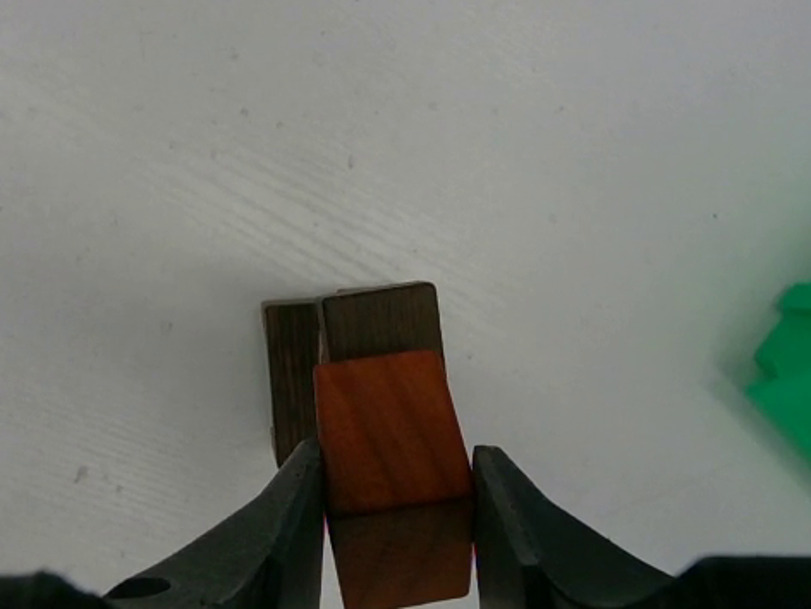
Width of the small reddish-brown wooden block at (x=389, y=427) please.
A: 118 mm
B: 28 mm
C: 73 mm
D: 45 mm
B
Give the true size of the small reddish-brown wooden block at (x=389, y=427) along its longest axis.
A: 54 mm
B: 114 mm
C: 508 mm
D: 241 mm
A
